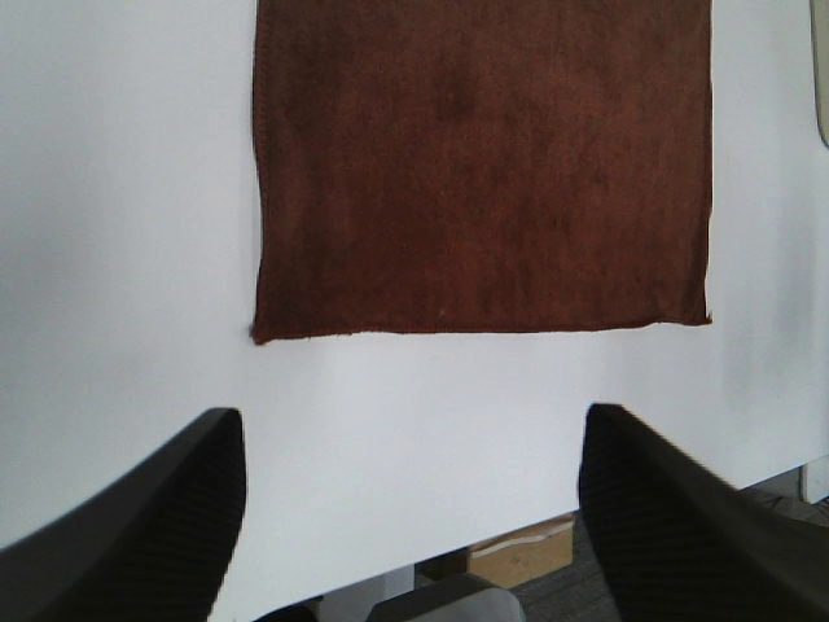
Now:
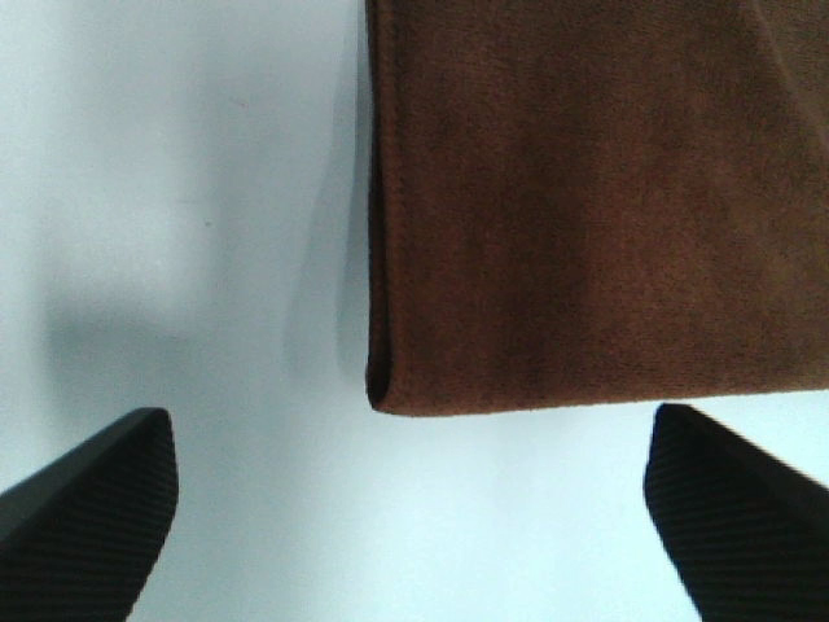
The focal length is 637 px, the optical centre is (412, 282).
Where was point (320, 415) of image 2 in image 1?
out of view
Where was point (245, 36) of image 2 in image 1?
out of view
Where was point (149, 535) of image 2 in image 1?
on the gripper
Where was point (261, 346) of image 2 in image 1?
out of view
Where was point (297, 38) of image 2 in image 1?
out of view
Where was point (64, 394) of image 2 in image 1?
out of view
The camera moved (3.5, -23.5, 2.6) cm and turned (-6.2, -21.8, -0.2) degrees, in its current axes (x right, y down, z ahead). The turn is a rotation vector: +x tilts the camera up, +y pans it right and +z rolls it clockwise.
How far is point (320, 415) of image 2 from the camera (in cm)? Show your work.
In image 1: out of view, so can't triangulate
Estimated depth ≈ 17.6 cm
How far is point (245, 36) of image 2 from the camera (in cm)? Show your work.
In image 1: out of view, so can't triangulate
Estimated depth ≈ 15.8 cm
